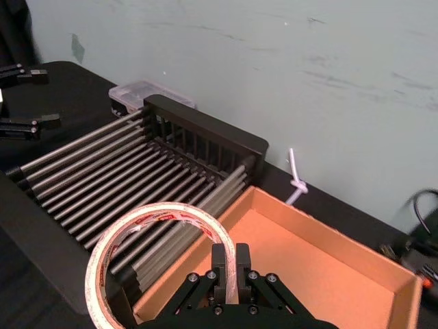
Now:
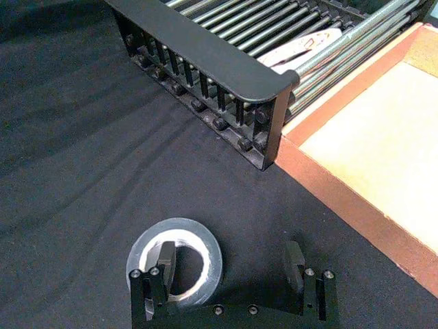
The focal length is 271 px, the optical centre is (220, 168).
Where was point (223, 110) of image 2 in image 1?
hidden
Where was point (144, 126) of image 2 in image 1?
[12, 300]
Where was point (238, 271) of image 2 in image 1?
out of view
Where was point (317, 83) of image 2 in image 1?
[164, 257]
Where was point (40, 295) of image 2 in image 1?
out of view
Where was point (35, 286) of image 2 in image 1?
out of view
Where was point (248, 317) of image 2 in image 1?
on the gripper
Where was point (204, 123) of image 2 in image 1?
hidden
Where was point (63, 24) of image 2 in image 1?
out of view
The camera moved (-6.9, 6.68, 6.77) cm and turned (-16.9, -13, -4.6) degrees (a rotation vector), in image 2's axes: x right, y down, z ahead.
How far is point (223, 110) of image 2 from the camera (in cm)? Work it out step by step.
Same point in image 1: hidden, so can't triangulate
Depth: about 22.5 cm
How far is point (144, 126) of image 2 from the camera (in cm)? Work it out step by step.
Same point in image 1: (12, 300)
Lens distortion: small
Without the rotation = (12, 300) rotated by (16.9, 13, 4.6) degrees = (103, 190)
Shift in y = 190 - 126 = 64 px
Pixels from centre = 190 - 168 = 22 px
Depth = (focal length * move down - pixels from centre * move ahead) / shift = (271 * 6.68 - 22 * 6.77) / 64 = (1810.28 - 148.94) / 64 = 1661.34 / 64 = 26.0 cm
